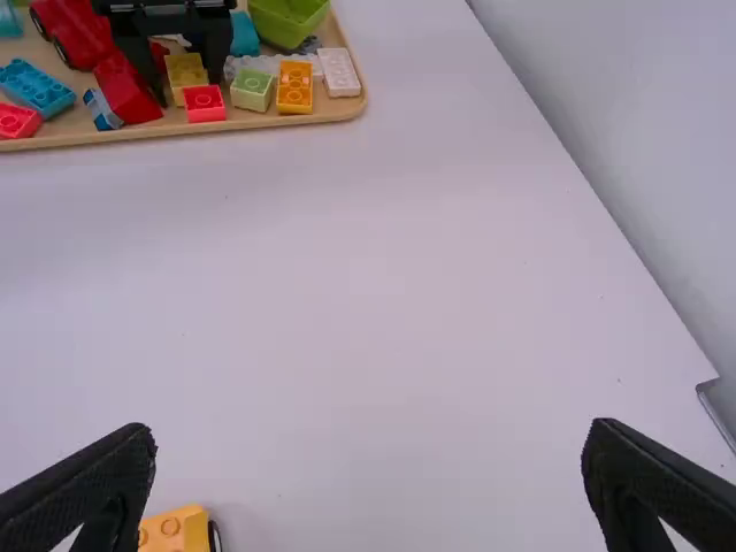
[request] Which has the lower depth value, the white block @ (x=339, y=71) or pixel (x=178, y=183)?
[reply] pixel (x=178, y=183)
